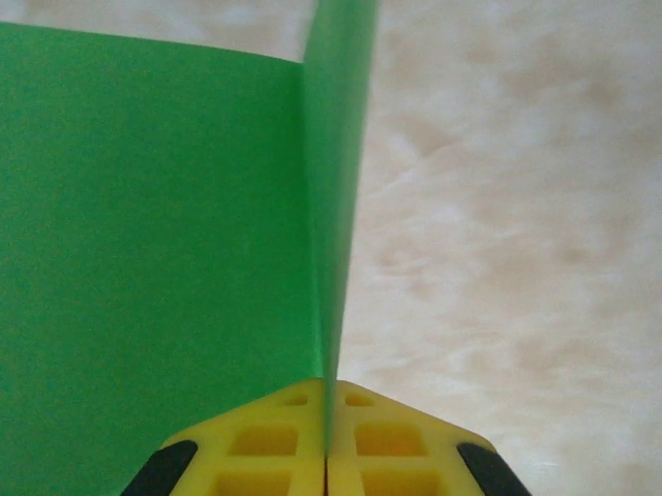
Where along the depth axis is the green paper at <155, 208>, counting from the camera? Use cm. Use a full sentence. Along the camera's viewing axis, the green paper at <155, 208> is 22.6 centimeters out.
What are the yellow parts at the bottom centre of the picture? The gripper's fingers
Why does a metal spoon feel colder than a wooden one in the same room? Metal conducts heat away from your hand faster than wood does.
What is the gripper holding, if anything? A folded edge of green paper
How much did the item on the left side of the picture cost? Can't tell from the photo
